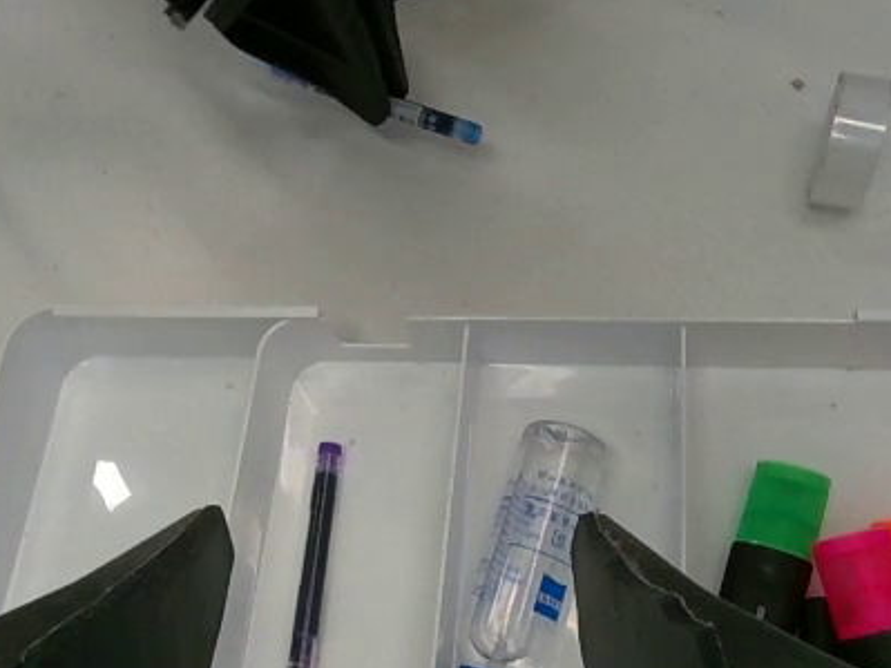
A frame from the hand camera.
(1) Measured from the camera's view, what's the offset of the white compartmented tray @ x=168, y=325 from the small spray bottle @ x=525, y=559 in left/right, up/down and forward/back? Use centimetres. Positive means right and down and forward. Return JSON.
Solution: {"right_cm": -14, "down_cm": -9, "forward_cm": 7}
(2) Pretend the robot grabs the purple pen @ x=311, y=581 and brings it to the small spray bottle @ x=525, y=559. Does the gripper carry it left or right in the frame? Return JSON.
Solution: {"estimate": "right"}
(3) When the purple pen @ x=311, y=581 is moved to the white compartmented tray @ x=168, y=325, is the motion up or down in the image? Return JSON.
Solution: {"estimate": "up"}
